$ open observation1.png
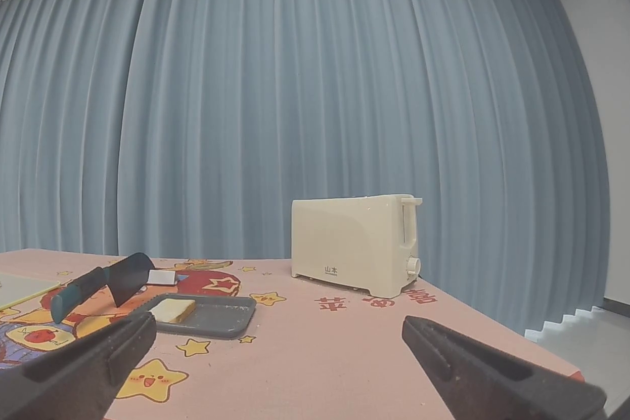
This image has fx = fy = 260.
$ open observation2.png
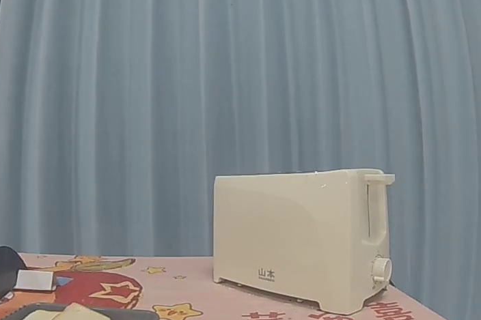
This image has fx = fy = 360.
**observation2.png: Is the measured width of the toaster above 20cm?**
no

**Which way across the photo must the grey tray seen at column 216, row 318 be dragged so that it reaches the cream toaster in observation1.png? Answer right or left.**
right

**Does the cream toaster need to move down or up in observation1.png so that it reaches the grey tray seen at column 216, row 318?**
down

